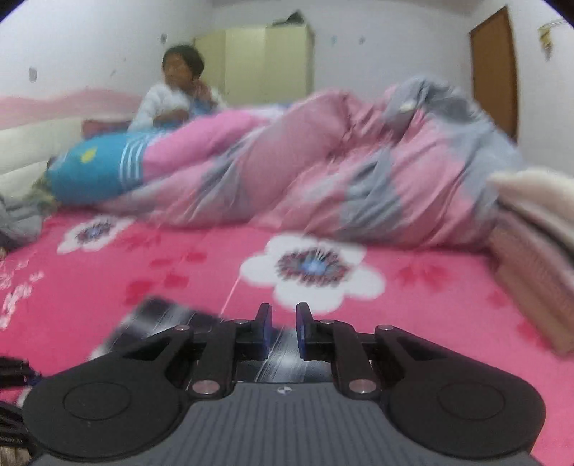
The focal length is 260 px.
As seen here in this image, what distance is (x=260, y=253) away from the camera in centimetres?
51.4

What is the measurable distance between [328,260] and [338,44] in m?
2.62

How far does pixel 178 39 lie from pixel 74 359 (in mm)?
2535

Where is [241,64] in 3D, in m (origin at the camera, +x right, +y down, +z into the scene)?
(-0.367, -1.553, 1.914)

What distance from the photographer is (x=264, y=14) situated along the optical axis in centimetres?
191.4

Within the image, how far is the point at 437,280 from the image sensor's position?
418mm

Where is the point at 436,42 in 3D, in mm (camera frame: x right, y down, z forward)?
(1583, -2093, 1831)

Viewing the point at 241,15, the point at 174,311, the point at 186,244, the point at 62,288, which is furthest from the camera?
the point at 241,15

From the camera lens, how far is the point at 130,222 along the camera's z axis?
667 millimetres

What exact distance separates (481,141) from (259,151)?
57.1cm

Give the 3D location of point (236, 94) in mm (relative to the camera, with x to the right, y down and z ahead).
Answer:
(-404, -1289, 2031)

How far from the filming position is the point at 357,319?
0.34m

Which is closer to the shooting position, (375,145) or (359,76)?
(375,145)

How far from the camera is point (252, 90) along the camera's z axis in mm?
2024

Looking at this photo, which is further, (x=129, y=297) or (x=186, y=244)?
(x=186, y=244)

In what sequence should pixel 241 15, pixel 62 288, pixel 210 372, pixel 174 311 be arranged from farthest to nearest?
pixel 241 15 > pixel 62 288 > pixel 174 311 > pixel 210 372

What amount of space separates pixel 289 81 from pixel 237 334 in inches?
93.36

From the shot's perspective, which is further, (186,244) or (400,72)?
(400,72)

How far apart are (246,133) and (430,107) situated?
1.678ft

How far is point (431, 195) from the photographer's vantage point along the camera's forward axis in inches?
18.67

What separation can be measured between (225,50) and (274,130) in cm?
200.2

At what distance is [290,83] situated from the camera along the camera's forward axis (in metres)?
2.00

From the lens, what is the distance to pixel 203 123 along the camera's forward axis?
687 millimetres
